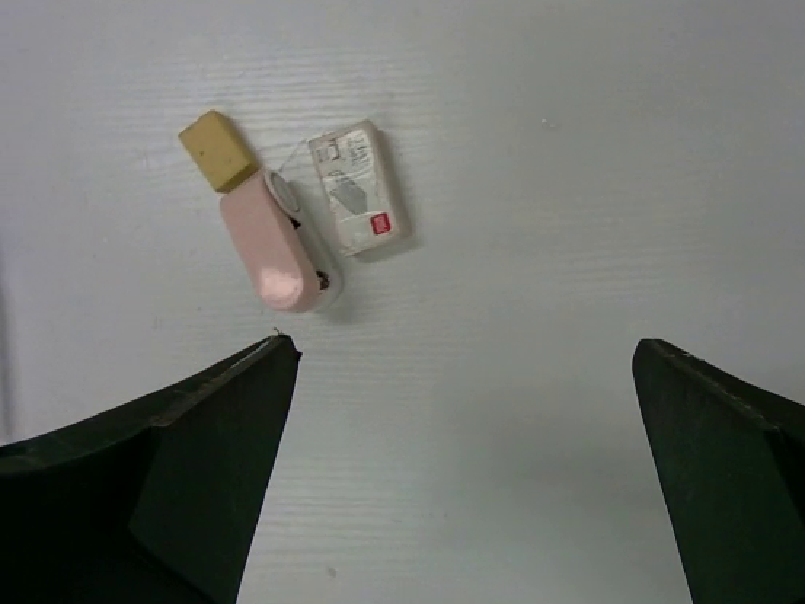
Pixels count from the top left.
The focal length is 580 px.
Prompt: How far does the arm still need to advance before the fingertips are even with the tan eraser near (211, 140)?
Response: I'd say 13.5 centimetres.

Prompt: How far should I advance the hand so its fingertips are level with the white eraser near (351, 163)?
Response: 12.0 centimetres or so.

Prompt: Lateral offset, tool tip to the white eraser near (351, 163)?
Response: Approximately 4.9 centimetres to the left.

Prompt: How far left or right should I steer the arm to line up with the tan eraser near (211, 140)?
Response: 11.6 centimetres to the left or so.

